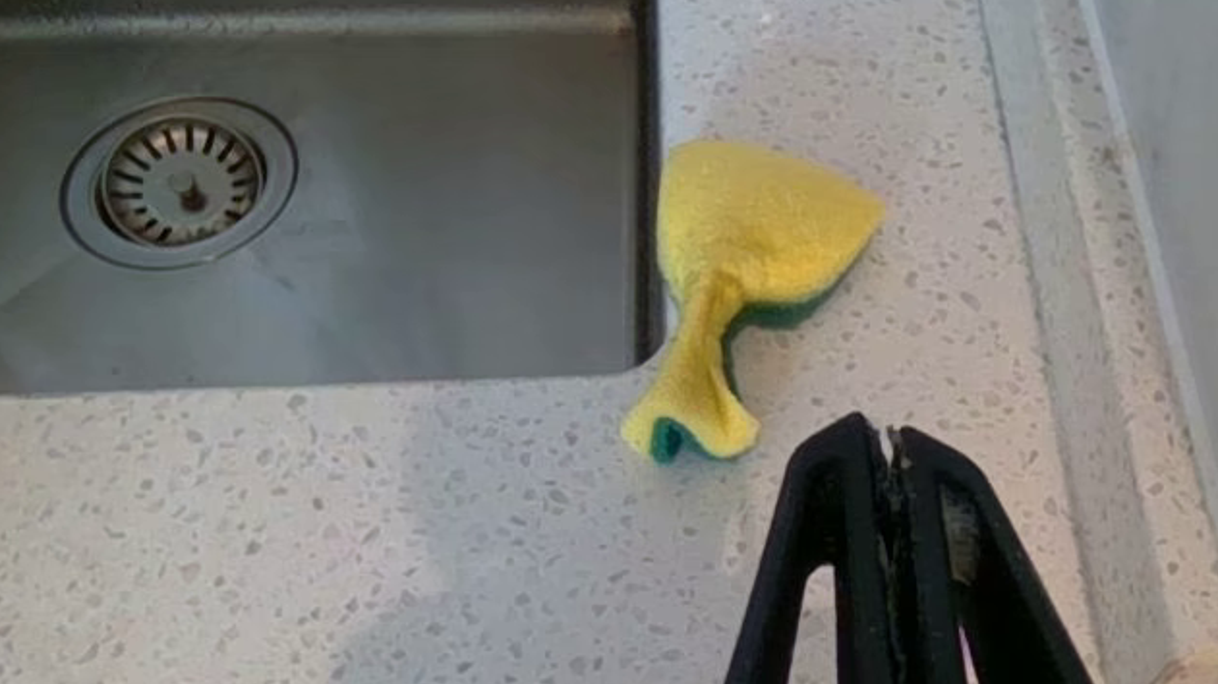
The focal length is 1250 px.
<question>As the image shows it, is the yellow sponge left or right of the round drain strainer?</question>
<answer>Right</answer>
<question>Is the round drain strainer too big across to fit between gripper fingers set to 7 cm? Yes or no?</question>
<answer>Yes</answer>
<question>Quick one: is the round drain strainer farther from the lens than the yellow sponge, or closer?</question>
<answer>Farther</answer>
